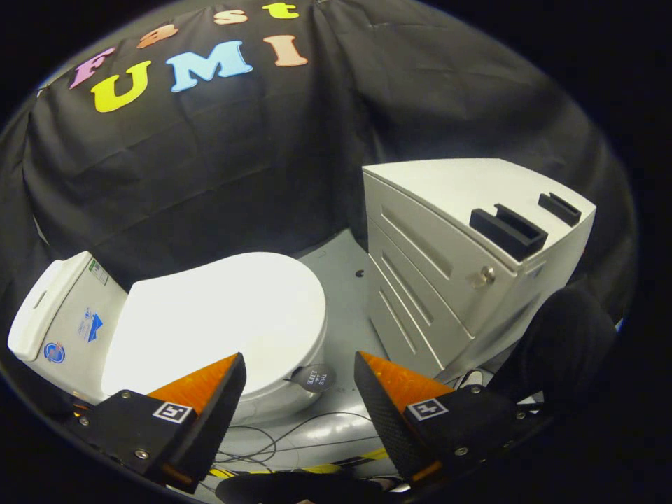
In this image, the depth of the surface at (x=351, y=136) is roughly 1029 millimetres.
The z-distance from the camera to the surface at (x=383, y=334) is 597 millimetres.
The distance between the camera and the surface at (x=430, y=113) comes out to 670 millimetres.
Going straight from the surface at (x=355, y=154) to the surface at (x=430, y=113) covers 503 millimetres.
